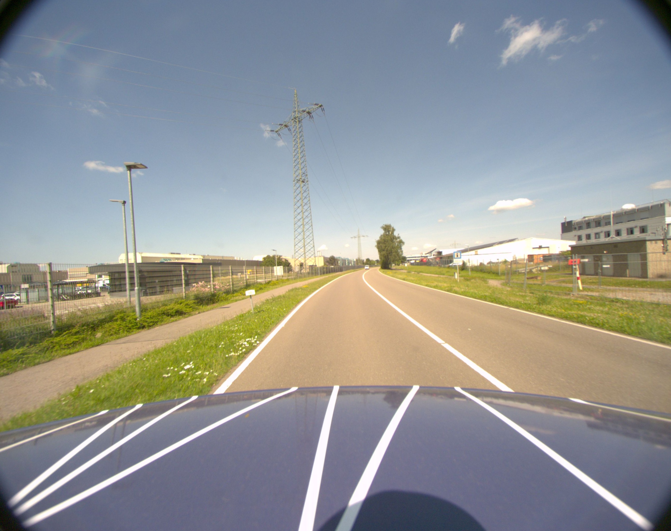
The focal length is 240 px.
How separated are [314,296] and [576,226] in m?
103

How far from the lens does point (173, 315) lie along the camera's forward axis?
9036 mm

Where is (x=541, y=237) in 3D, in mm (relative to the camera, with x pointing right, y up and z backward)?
(56218, 8285, -64723)

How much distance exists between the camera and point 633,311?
7305 mm

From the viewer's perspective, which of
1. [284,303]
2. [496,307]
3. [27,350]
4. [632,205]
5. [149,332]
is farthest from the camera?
[632,205]

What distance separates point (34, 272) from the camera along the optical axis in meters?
5.54

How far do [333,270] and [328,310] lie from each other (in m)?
57.5

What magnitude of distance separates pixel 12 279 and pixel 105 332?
2.30 m

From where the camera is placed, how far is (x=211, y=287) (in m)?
13.3

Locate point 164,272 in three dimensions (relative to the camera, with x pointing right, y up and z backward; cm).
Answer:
(-709, -19, -972)

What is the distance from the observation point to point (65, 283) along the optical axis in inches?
242

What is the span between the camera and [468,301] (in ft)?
33.3

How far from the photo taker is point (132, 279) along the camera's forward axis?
7352 mm

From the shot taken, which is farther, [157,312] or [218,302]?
[218,302]

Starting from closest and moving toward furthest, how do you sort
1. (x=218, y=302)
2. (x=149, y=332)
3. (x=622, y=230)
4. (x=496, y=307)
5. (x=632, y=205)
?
(x=149, y=332) < (x=496, y=307) < (x=218, y=302) < (x=622, y=230) < (x=632, y=205)

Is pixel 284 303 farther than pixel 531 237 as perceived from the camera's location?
No

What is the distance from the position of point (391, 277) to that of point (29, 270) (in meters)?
28.0

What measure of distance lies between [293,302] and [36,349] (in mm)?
7426

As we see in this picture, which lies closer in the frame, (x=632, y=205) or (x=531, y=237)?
(x=531, y=237)

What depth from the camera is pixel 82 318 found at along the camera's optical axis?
21.7 feet

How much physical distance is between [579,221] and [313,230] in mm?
85211

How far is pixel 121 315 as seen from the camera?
739cm

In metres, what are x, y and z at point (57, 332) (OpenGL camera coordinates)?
(-7.14, -1.65, -6.02)
